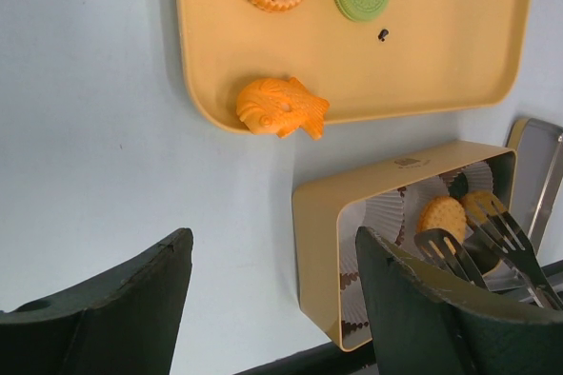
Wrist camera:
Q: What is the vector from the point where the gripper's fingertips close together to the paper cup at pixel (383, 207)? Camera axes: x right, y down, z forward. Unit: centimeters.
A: (8.0, -0.5, 12.7)
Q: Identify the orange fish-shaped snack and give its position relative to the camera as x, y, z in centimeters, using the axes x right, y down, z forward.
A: (-0.3, -4.7, 20.7)
